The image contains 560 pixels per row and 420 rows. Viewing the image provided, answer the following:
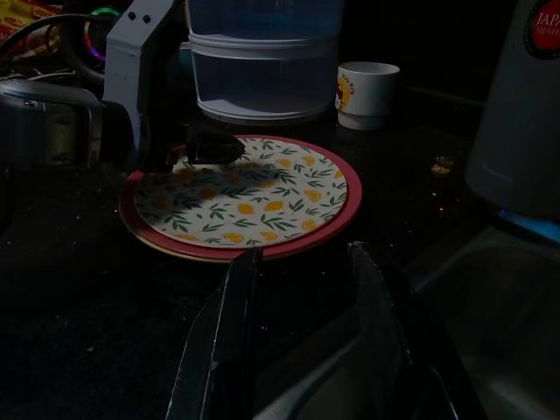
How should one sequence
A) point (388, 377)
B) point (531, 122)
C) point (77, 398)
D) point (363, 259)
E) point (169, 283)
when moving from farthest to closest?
point (531, 122) → point (169, 283) → point (77, 398) → point (363, 259) → point (388, 377)

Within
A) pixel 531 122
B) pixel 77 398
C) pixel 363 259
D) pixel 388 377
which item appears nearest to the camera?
pixel 388 377

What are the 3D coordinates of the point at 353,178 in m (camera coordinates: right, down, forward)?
(0.071, -0.023, 0.332)

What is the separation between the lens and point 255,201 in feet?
1.03

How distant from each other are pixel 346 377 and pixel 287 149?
24.7cm

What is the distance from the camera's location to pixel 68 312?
0.692 ft

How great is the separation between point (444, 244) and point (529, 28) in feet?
0.61

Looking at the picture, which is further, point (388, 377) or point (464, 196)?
point (464, 196)

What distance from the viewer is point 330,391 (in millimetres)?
226

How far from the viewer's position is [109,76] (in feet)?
0.92

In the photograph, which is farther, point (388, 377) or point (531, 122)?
point (531, 122)

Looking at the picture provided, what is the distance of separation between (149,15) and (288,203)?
7.16 inches

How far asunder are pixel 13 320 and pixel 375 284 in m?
0.22

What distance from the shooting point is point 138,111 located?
0.28 m

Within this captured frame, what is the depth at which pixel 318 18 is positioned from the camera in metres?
0.52

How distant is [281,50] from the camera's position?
0.48 metres

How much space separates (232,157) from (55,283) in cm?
18.8

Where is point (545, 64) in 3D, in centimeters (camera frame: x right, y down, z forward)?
(21.4, -11.0, 28.0)

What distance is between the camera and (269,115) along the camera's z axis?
0.52m

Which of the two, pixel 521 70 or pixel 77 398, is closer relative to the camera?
pixel 77 398

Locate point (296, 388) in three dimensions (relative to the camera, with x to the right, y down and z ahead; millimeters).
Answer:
(11, 111, 210)

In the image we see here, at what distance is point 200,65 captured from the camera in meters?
0.54

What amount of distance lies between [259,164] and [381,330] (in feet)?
1.03
